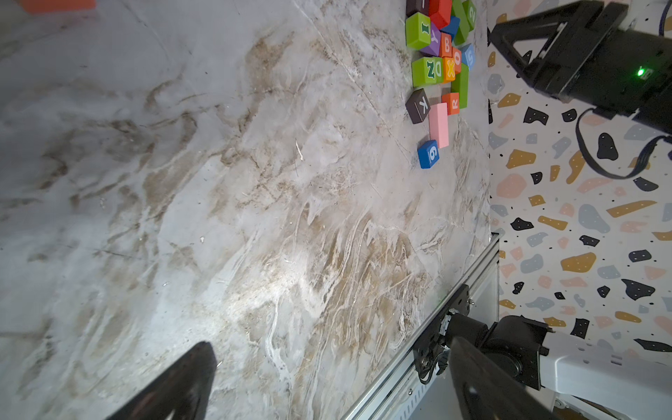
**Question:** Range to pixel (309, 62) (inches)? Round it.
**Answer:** Roughly 9in.

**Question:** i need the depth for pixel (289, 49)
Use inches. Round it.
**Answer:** Roughly 8in.

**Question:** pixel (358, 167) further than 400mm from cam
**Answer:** Nope.

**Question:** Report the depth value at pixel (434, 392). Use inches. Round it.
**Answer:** Roughly 18in.

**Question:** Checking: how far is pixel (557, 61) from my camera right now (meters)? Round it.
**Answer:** Roughly 0.22m.

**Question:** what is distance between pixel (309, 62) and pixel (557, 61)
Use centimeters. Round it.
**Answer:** Roughly 23cm.

